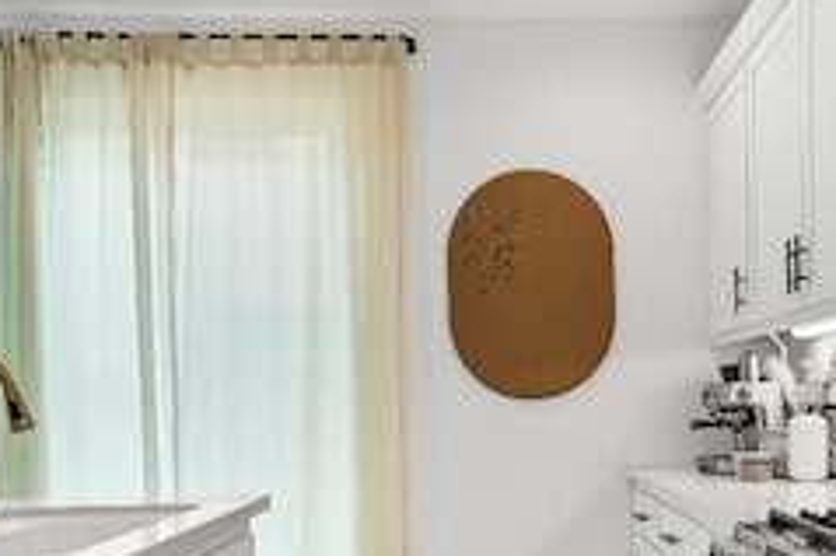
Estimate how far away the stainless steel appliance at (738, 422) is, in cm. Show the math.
Opposite edges: (738, 380), (738, 474)
Actual span ≈ 31.1 cm
Span in the image = 474 − 380 = 94 px
Focal length ≈ 990 px
Depth = focal length × actual span / span in the image = 990 × 31.1 / 94 = 327.5 cm
